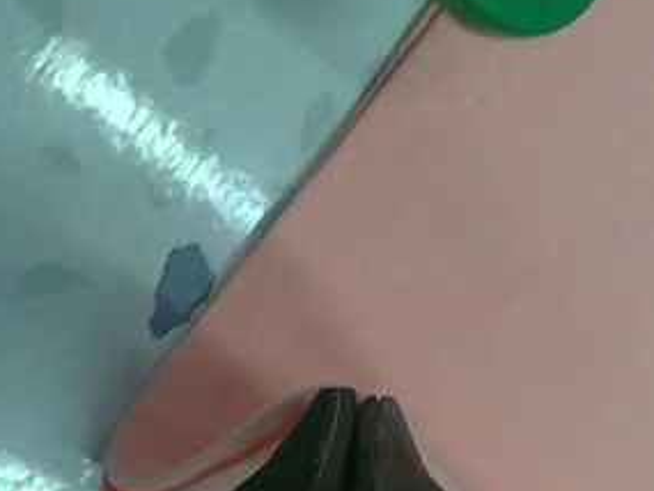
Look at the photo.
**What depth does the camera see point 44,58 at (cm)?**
18.0 cm.

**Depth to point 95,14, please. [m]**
0.183 m.

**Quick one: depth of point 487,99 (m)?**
0.226 m.

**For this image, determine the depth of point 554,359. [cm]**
25.2 cm.

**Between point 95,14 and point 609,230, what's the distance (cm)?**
15.1 cm.

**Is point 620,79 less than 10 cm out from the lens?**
No.

